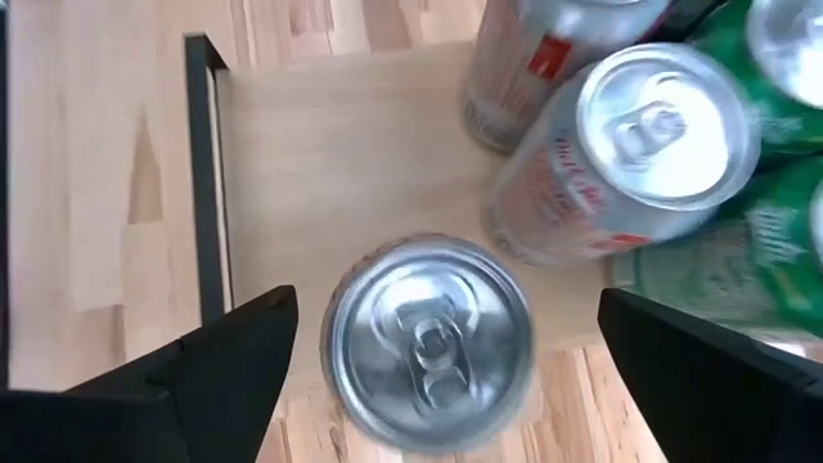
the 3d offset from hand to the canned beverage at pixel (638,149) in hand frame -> To get to the canned beverage at pixel (638,149): 0.057 m right, 0.034 m up and 0.033 m forward.
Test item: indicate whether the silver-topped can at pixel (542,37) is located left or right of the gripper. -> The answer is right.
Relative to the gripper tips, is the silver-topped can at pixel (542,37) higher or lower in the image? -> In the image, the silver-topped can at pixel (542,37) appears higher than the gripper tips.
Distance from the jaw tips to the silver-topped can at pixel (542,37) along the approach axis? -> Approx. 0.069 m.
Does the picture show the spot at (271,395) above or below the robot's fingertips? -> The spot at (271,395) appears below the robot's fingertips in the picture.
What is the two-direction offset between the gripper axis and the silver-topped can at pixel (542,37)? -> The alignment correction needed for the silver-topped can at pixel (542,37) in the gripper frame is 0.033 m right and 0.068 m up.
